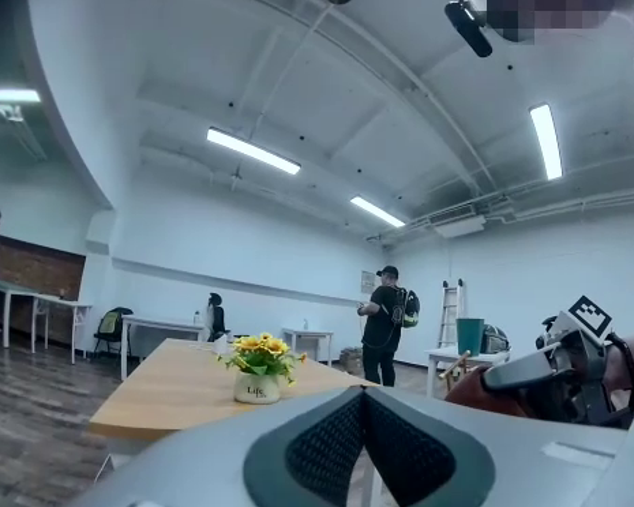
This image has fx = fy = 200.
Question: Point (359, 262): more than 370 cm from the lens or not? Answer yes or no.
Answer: Yes.

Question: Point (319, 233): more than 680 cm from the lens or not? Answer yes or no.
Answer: No.

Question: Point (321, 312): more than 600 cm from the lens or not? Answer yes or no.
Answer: No.

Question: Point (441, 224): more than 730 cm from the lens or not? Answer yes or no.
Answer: No.

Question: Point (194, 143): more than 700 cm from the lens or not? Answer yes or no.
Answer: No.

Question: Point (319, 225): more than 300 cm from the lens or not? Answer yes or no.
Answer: Yes.

